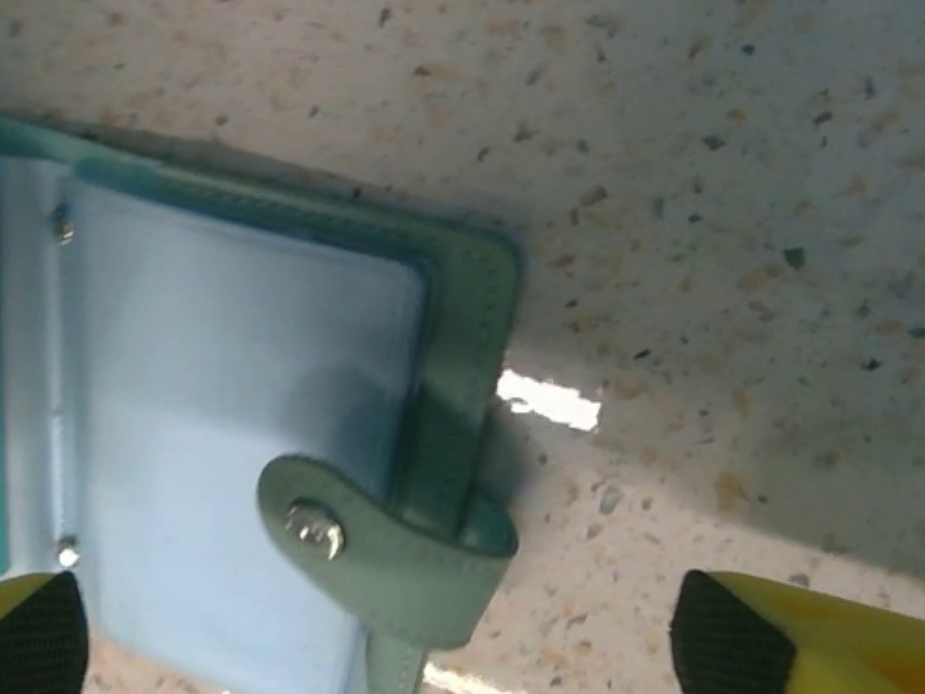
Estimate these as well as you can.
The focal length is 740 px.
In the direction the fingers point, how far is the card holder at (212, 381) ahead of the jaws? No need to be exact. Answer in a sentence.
Moving straight along its axis, the tool tip reaches the level of the card holder at (212, 381) after 4 cm.
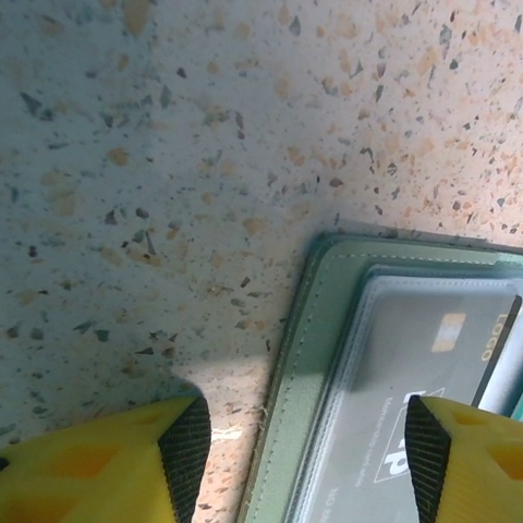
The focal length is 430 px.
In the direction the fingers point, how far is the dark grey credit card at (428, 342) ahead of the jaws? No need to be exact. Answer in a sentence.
Moving straight along its axis, the tool tip reaches the level of the dark grey credit card at (428, 342) after 2 cm.
